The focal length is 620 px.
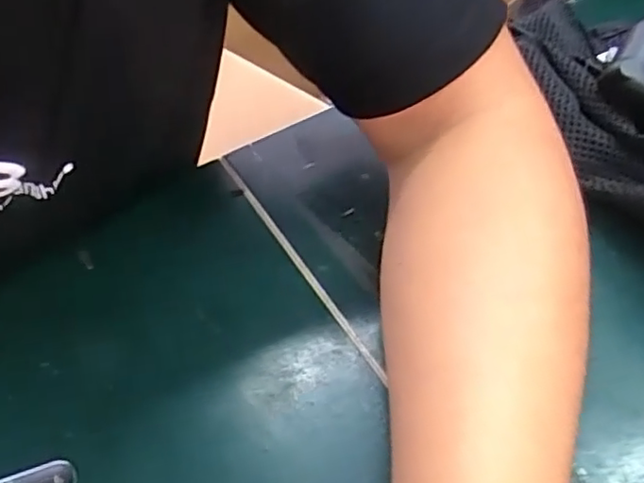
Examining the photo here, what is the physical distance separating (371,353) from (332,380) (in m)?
0.023

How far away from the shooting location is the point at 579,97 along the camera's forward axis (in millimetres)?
355

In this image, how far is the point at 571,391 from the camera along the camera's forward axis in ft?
0.791

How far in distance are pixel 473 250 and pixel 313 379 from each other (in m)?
0.110

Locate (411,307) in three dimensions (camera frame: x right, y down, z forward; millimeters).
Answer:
(37, 28, 260)

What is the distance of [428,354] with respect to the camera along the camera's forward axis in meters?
0.243

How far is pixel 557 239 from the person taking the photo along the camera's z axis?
26.0cm

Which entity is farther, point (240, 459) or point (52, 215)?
point (52, 215)

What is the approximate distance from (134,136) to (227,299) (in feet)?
0.352

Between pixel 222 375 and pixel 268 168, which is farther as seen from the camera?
pixel 268 168

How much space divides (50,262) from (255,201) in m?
0.120

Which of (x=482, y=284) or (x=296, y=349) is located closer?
(x=482, y=284)

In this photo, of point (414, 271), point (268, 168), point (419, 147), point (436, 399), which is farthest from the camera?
point (268, 168)

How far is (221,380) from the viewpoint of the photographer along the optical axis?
0.313m

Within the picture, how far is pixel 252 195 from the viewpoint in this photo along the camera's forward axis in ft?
1.208

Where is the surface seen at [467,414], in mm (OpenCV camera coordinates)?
(50, 60, 219)

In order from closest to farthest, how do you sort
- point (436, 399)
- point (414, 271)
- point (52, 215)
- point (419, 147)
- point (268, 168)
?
1. point (436, 399)
2. point (414, 271)
3. point (419, 147)
4. point (52, 215)
5. point (268, 168)

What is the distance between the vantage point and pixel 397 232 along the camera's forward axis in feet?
0.964

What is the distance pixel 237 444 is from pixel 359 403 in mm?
62

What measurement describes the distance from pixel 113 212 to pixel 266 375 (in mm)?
128

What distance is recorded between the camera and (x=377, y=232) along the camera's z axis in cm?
34.8

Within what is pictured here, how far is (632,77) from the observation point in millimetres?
330

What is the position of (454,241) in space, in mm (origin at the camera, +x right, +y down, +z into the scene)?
(52, 0, 249)
